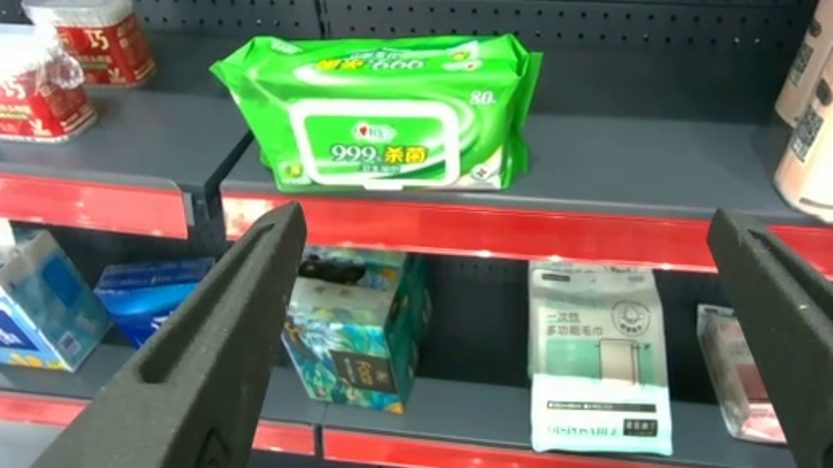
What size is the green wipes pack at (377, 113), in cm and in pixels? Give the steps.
Physical span ≈ 19.5 cm
Opposite edges: (243, 115), (527, 111)
Apparent span = √((527 − 243)² + (115 − 111)²) = 284 px
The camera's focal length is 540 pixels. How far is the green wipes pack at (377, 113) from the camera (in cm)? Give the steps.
Distance = focal length × physical span ÷ apparent span = 540 × 19.5 ÷ 284 = 37.1 cm
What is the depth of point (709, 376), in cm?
74.2
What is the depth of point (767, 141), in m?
0.468
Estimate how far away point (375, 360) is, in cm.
60.2
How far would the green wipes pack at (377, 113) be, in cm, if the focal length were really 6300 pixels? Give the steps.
Distance = focal length × physical span ÷ apparent span = 6300 × 19.5 ÷ 284 = 432.6 cm
